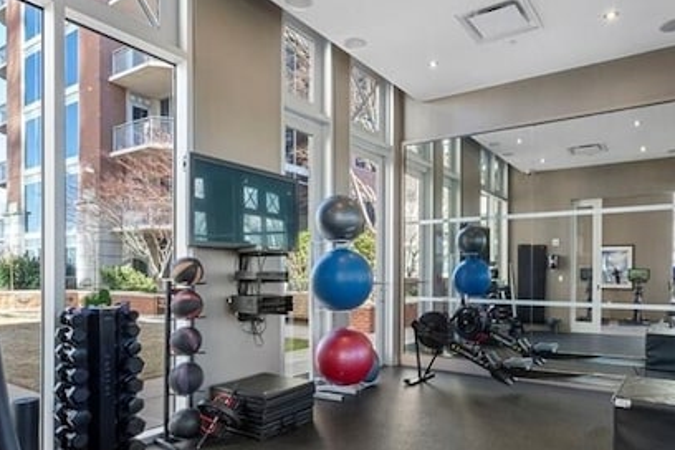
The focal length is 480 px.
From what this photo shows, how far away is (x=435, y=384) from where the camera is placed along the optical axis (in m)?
6.09

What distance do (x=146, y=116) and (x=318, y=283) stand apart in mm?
2185

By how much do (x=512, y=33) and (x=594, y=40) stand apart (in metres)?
0.97

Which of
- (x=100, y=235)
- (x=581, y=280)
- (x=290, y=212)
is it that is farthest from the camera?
(x=581, y=280)

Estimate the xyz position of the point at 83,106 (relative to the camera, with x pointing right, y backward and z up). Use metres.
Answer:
(-2.02, -4.26, 0.93)

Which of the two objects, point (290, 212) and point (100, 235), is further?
point (290, 212)

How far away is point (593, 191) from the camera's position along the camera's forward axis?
259 inches

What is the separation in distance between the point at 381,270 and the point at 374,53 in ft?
10.4

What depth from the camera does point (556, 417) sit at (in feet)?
15.0

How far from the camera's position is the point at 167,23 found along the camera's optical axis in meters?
4.82

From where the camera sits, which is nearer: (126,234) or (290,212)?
(126,234)

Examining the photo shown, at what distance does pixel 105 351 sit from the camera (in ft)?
11.7

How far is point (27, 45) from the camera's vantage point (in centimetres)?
398

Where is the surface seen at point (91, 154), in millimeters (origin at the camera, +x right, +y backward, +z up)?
(-1988, -4277, 550)

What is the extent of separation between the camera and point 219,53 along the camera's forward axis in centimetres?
514

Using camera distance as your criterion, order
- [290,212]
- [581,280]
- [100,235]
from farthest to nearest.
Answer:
1. [581,280]
2. [290,212]
3. [100,235]

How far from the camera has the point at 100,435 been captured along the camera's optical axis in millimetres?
3490

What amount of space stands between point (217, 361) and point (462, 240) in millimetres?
3610

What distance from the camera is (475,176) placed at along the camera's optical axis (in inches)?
286

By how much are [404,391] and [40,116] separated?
455cm

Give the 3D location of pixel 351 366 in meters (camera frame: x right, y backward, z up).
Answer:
(0.15, -4.48, -1.35)

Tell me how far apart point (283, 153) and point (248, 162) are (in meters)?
0.56
